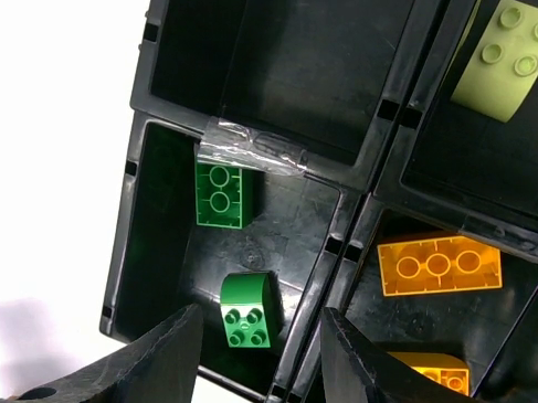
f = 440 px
If the thin orange lego at (444, 264) were picked up and set down at the green brick at (223, 187), which way would it have moved across the image: left or right?
left
Is the black divided tray at (525, 335) located up or down from the thin orange lego at (444, 264), as seen in the picture?
down
Vertically in the image, from the green brick at (223, 187) to the black divided tray at (525, 335): up or down?
down
To put the thin orange lego at (444, 264) where the black divided tray at (525, 335) is, should it go right or left in the photo?
right
